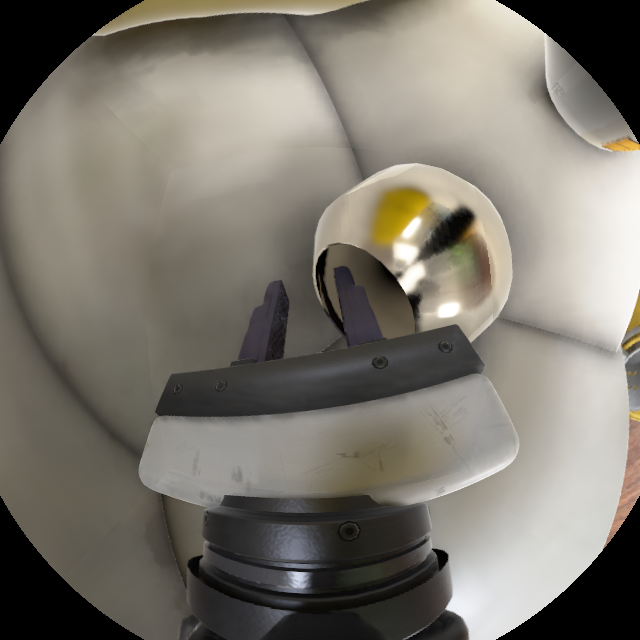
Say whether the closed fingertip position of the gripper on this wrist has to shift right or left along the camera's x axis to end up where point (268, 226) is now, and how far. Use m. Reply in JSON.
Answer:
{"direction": "left", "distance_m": 0.038}

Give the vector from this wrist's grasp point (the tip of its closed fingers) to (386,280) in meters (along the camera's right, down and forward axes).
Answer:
(0.077, -0.018, 0.073)

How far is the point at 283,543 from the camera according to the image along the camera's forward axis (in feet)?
0.074

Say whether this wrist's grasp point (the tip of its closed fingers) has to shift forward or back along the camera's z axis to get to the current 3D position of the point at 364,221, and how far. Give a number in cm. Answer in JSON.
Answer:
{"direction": "back", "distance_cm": 5.5}

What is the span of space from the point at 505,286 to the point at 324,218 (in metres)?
0.118

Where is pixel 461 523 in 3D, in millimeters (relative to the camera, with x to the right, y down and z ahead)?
(77, 111, 64)

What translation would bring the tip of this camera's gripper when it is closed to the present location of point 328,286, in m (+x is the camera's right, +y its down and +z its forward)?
(0.014, -0.004, 0.033)

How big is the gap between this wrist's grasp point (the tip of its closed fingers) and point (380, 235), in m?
0.070

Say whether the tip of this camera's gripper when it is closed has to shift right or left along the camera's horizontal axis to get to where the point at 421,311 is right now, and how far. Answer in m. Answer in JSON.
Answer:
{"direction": "right", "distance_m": 0.052}

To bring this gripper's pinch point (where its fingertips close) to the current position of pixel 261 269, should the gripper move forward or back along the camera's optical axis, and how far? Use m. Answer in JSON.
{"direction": "forward", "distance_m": 0.032}

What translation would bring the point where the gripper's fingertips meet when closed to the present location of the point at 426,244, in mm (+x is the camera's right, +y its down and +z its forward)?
(52, -8, -69)

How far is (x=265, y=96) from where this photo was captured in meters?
0.131

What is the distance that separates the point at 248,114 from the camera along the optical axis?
131mm

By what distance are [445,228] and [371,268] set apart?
0.143 metres

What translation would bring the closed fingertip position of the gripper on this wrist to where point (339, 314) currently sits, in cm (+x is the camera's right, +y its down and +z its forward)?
(2.3, 1.9, 3.1)

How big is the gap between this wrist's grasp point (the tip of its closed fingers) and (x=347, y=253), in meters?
0.070

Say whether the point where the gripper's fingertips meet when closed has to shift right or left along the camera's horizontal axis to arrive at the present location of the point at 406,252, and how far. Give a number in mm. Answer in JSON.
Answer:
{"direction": "right", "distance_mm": 43}

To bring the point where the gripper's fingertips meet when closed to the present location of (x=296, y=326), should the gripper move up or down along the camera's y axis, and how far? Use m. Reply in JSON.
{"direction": "down", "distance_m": 0.030}

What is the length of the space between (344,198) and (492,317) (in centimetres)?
11.2

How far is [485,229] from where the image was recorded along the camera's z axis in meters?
0.082
